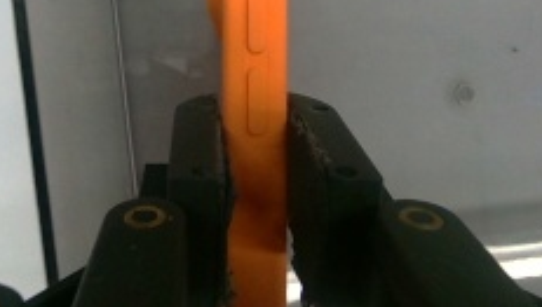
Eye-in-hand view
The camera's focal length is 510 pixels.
What's the depth to the point at (163,90) in cm? Reply in plain English.
It's 16.6cm away.
How far is the point at (214,268) from me, looking through this camera in cm? Reply in plain English.
Maybe 7.8cm.
Need depth of the point at (99,31) from the camera. In cm, please. Reply in plain English.
16.0cm.
is the camera less than 7cm away from the point at (5,26)
Yes or no?
No.
If I'm looking through this camera, how far away is the point at (339,3) in cm? Reply in plain English.
Looks like 17.1cm.
Could you estimate how far the point at (526,26) is from the camera in cm? Reply in plain English.
18.3cm or so.
How much distance separates the camera from the point at (123,52) in cm? Reply in plain English.
I'd estimate 16.2cm.
